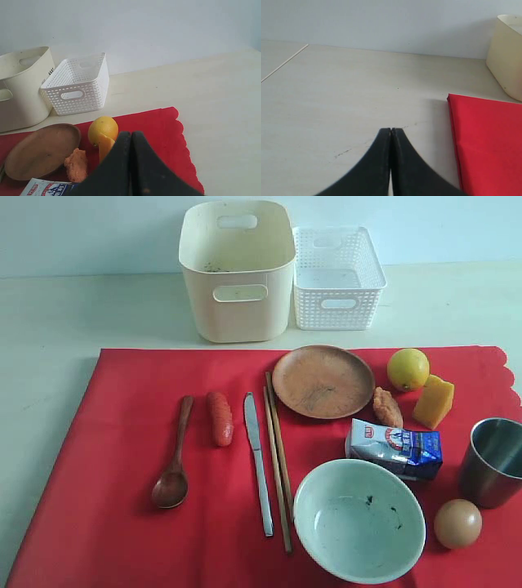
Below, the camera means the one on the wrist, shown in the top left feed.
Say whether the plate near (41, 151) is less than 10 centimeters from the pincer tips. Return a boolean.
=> false
